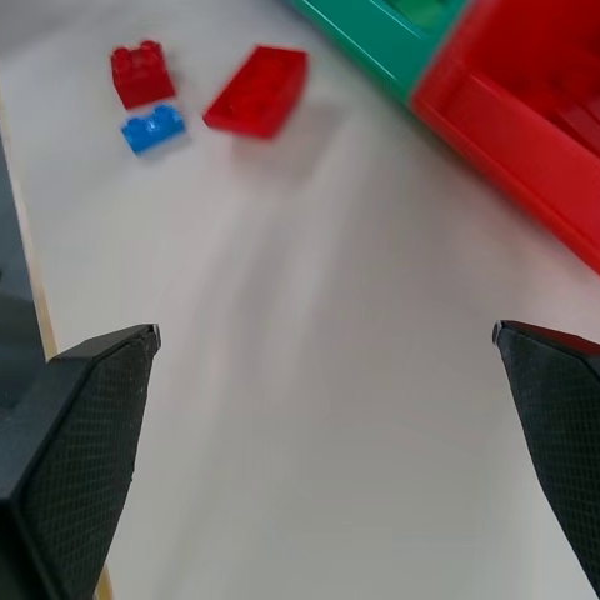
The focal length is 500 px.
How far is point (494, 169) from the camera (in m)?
0.197
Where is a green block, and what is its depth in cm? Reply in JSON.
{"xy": [391, 36], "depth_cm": 23.2}
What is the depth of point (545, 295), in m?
0.194
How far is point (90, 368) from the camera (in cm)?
7.3
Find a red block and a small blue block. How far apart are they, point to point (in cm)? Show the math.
Red block: at (141, 78), depth ≈ 28.2 cm
Small blue block: at (144, 131), depth ≈ 26.6 cm
Difference in the image plane ≈ 3.7 cm
Depth difference = 28.2 - 26.6 = 1.6 cm
Total distance = √(difference in the image plane² + depth difference²) = √(3.7² + 1.6²) = 4.0 cm
